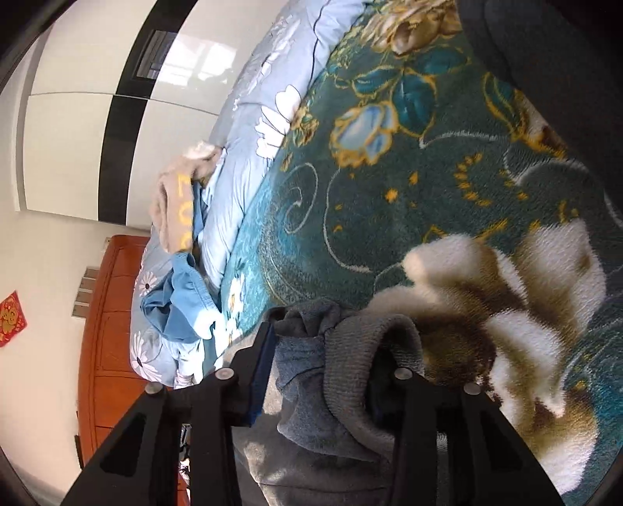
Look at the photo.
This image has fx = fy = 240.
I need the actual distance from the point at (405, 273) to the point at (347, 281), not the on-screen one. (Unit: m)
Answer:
~0.050m
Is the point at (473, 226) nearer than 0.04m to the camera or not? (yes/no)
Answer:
no
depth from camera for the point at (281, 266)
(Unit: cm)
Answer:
~26.1cm
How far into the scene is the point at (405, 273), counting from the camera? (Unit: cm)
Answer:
~12.6cm
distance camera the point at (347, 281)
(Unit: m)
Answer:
~0.167m
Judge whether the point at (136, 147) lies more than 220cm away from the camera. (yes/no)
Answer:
no
